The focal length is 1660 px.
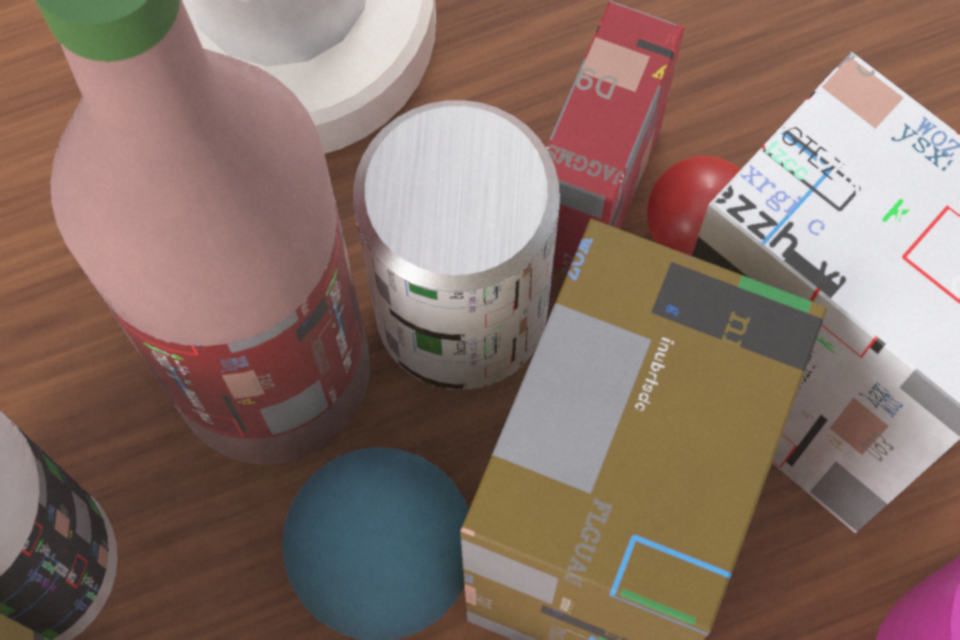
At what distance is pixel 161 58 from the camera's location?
1.217ft

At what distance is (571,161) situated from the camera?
571 millimetres

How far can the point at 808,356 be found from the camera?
0.458 meters

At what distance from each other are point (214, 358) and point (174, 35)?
14.5 cm

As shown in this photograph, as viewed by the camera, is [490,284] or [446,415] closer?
[490,284]

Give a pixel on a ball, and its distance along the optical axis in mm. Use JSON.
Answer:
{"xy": [376, 544], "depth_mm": 548}

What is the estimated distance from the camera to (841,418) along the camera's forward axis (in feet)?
1.758

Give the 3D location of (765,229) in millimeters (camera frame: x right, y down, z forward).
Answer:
(82, -26, 479)

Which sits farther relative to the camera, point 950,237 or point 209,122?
point 950,237

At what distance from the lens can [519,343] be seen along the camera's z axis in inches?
23.61

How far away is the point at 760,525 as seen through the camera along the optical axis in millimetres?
617

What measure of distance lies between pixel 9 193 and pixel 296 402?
0.585ft

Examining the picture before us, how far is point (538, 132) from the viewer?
0.667 m

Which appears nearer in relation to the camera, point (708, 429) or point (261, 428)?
point (708, 429)

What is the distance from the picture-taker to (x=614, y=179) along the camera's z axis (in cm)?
56.9

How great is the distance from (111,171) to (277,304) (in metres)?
0.074

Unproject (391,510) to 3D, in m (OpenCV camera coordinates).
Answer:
(-0.029, 0.063, 0.552)

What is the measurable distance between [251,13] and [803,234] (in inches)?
9.01
